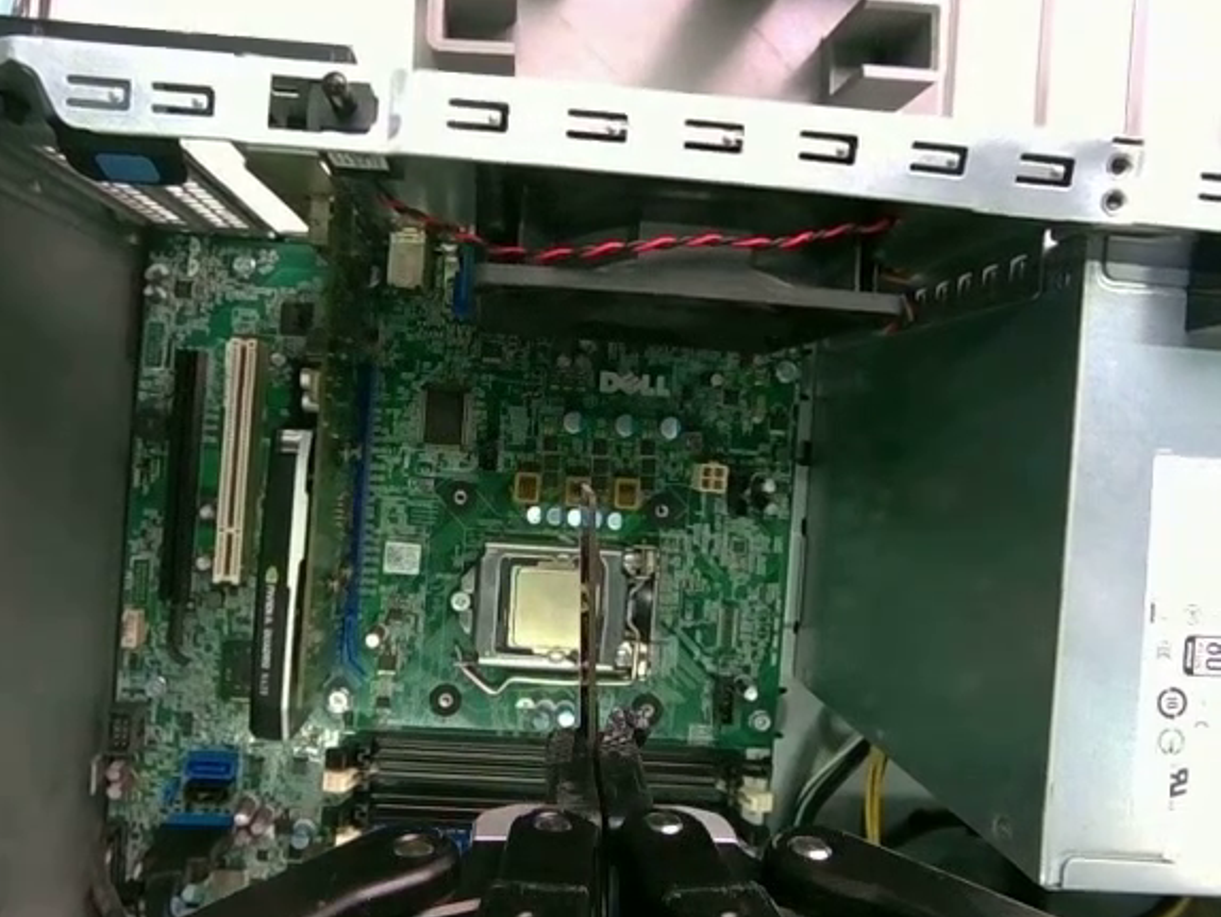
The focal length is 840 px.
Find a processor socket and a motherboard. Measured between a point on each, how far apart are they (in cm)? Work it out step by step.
Processor socket: at (528, 590), depth ≈ 30.6 cm
Motherboard: at (366, 479), depth ≈ 30.3 cm
Offset in the image plane ≈ 7.1 cm
Depth offset = 30.6 - 30.3 = 0.3 cm
Straight-line distance = √(offset in the image plane² + depth offset²) = √(7.1² + 0.3²) = 7.1 cm
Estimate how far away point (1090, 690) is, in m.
0.177
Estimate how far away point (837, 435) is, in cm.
30.2
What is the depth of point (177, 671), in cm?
30.3
